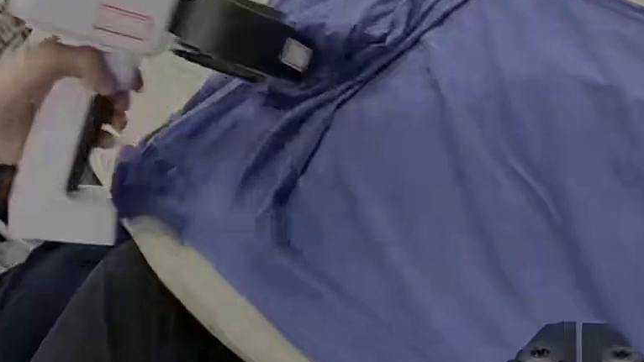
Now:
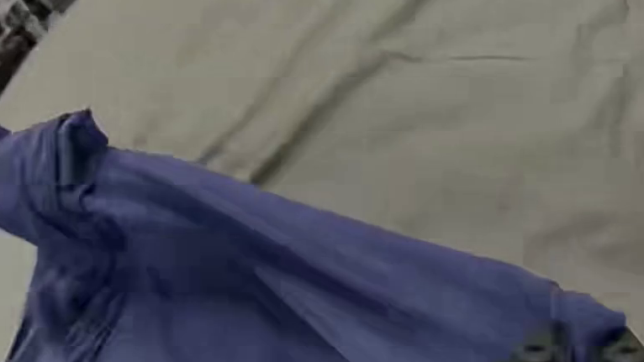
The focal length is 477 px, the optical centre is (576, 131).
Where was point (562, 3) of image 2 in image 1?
out of view
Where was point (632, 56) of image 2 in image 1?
out of view
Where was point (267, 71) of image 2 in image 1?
out of view
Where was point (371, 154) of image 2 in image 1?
out of view
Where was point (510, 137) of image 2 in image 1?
out of view
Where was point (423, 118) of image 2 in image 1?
out of view
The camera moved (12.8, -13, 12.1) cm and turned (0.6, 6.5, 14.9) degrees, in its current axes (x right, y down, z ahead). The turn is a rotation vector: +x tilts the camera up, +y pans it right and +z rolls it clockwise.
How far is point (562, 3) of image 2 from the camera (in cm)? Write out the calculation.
In image 1: out of view, so can't triangulate
Estimated depth ≈ 38.6 cm
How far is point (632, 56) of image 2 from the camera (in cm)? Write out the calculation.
In image 1: out of view, so can't triangulate
Estimated depth ≈ 34.0 cm
